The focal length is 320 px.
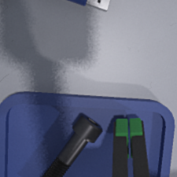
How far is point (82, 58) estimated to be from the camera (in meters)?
0.19

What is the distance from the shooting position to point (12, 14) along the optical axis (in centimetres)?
18.3

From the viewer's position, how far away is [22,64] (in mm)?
186

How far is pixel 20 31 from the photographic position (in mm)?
184

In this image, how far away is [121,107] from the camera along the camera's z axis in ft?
0.59

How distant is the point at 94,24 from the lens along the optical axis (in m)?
0.18

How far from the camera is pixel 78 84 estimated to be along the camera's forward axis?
0.618 feet
